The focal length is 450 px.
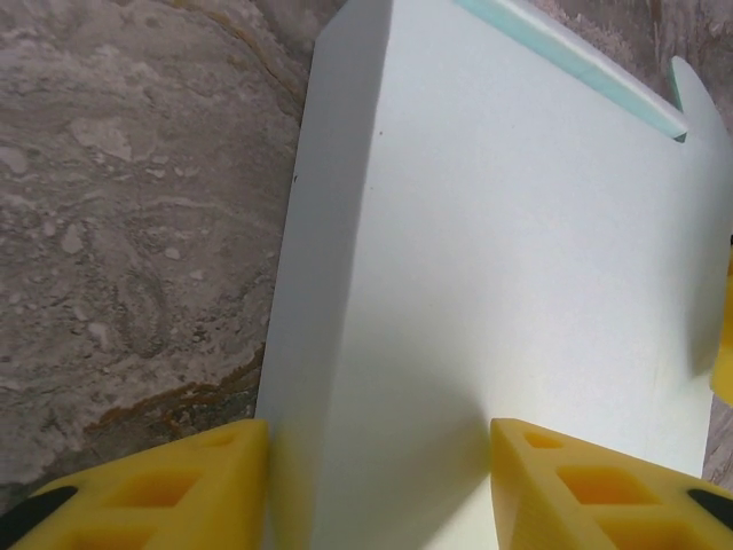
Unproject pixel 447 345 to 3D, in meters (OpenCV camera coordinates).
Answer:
(0.014, 0.013, 0.086)

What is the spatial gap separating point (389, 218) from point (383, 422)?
36 mm

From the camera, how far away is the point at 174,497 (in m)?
0.07

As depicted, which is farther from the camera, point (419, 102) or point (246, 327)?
point (246, 327)

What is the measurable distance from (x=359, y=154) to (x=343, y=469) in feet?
0.18

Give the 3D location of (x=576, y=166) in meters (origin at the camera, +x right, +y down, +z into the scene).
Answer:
(0.048, -0.025, 0.104)

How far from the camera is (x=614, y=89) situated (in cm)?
10.7

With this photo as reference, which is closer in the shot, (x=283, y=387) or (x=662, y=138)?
(x=283, y=387)

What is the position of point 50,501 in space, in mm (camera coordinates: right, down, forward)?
(-44, 31, 61)

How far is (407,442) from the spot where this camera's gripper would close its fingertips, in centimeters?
1.3

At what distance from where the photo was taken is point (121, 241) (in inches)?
3.60

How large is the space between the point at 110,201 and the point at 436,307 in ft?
0.23

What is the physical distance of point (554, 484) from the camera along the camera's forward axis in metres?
0.06

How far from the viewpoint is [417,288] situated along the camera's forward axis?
0.08 metres

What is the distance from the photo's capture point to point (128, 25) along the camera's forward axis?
0.295 ft

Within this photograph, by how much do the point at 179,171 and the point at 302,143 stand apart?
0.03 m

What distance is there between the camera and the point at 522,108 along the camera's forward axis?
0.10 m

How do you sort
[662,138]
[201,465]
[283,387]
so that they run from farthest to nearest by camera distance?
[662,138] → [283,387] → [201,465]

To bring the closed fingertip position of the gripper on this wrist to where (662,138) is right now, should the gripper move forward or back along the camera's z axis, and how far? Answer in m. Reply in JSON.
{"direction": "forward", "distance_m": 0.028}

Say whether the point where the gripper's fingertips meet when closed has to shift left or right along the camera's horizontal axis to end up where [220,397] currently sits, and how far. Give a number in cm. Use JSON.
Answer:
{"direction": "left", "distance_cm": 3.7}

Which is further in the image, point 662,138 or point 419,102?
point 662,138

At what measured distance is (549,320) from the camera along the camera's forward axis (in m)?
0.10

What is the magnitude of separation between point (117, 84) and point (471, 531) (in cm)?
11.5

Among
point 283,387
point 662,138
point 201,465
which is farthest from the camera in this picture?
point 662,138

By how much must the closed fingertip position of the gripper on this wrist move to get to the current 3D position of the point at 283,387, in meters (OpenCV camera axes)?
(-0.020, -0.012, 0.000)

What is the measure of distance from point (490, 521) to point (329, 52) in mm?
109

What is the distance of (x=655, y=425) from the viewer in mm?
125
